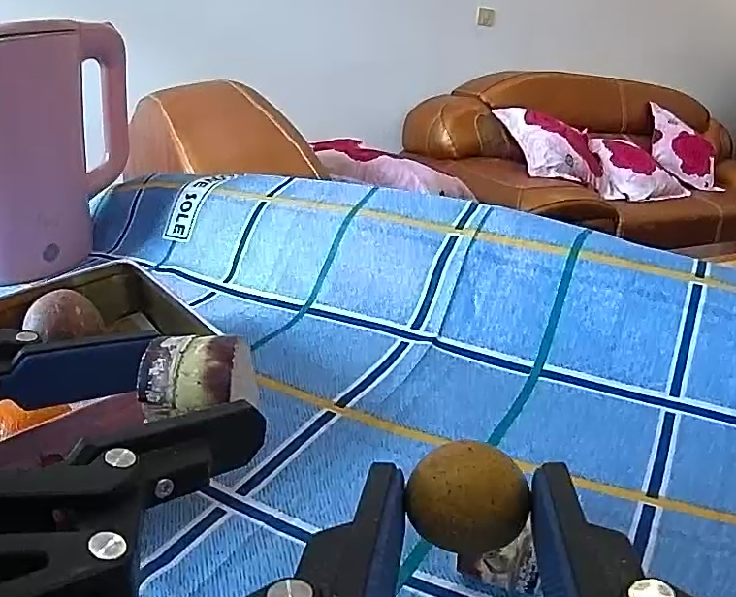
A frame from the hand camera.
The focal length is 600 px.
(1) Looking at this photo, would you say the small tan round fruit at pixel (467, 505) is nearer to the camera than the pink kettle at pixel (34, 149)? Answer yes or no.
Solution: Yes.
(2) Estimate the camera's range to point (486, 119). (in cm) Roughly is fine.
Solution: 236 centimeters.
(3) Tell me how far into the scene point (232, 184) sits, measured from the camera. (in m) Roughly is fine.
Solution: 0.48 meters.
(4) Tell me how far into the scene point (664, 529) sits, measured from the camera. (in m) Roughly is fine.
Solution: 0.20 meters.
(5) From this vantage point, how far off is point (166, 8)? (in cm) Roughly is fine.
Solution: 201 centimeters.
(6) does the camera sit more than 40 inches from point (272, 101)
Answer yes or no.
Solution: Yes.
